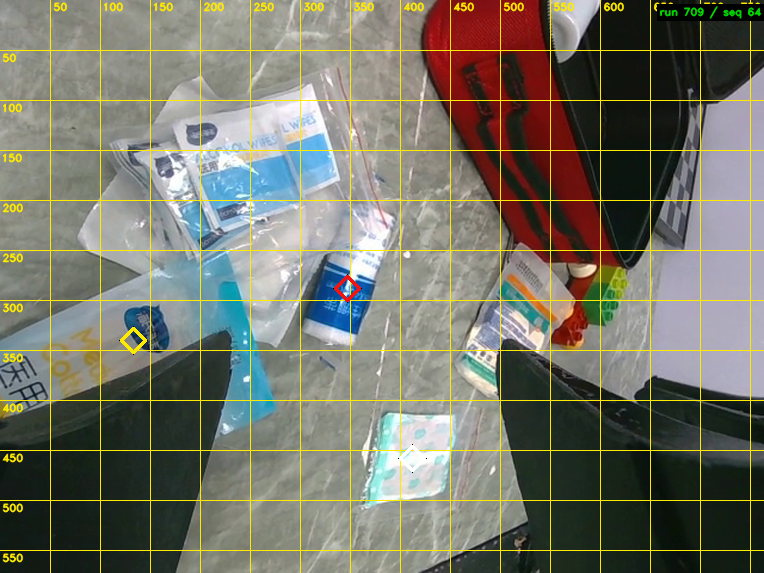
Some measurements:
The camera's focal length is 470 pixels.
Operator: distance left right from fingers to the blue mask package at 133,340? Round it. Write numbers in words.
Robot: ten centimetres left
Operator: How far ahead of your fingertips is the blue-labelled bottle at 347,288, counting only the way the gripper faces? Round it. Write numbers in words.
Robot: nine centimetres
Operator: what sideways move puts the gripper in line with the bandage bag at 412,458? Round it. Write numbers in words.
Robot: three centimetres right
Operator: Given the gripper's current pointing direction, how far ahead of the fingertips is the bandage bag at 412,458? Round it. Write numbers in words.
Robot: five centimetres
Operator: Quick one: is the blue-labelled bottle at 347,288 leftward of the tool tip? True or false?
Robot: true
